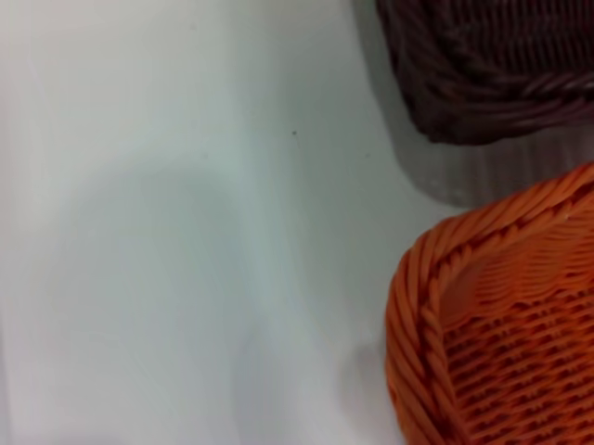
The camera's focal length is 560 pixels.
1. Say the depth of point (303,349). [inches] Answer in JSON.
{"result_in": 9.6}
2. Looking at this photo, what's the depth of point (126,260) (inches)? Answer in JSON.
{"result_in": 9.3}
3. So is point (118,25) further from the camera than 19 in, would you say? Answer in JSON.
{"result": false}
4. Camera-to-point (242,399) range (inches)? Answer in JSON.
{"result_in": 9.2}
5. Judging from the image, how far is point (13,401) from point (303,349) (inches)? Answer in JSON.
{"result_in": 4.5}
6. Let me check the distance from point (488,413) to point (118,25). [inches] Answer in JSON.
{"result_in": 9.4}
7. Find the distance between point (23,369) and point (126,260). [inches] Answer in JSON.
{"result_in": 2.2}
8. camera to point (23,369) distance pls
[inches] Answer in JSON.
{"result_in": 8.6}
